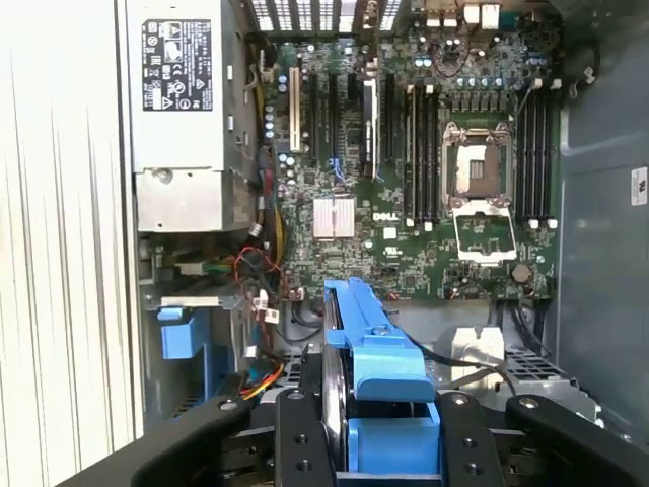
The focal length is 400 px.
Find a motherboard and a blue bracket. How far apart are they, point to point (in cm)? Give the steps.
Motherboard: pixel (413, 142), depth ≈ 42.7 cm
Blue bracket: pixel (186, 330), depth ≈ 30.5 cm
Offset across the image ≈ 26.8 cm
Depth offset = 42.7 - 30.5 = 12.2 cm
Straight-line distance = sqrt(offset across the image^2 + depth offset^2) = sqrt(26.8^2 + 12.2^2) = 29.4 cm
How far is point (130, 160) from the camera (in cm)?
28.4
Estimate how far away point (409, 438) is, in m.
0.090
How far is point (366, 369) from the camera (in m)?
0.094
